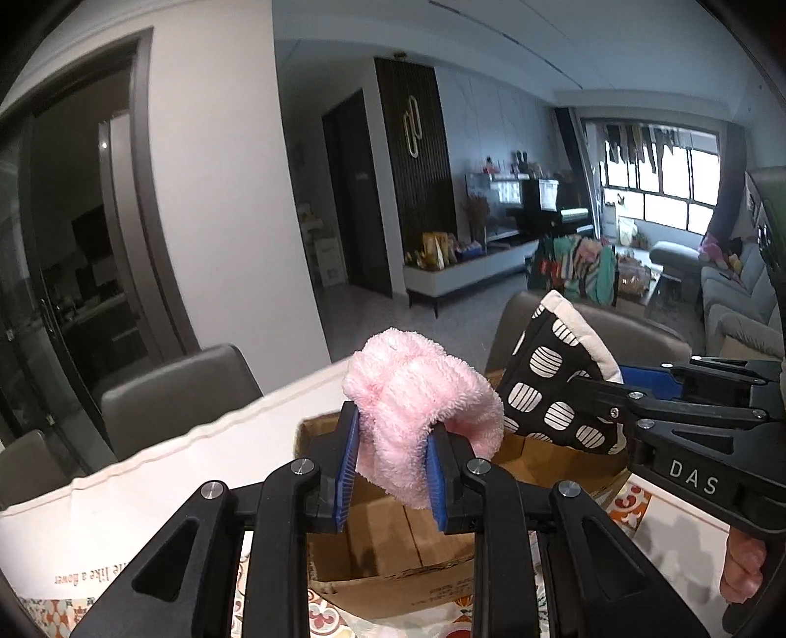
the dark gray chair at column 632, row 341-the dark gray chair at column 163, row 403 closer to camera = the dark gray chair at column 632, row 341
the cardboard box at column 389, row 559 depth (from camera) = 24 cm
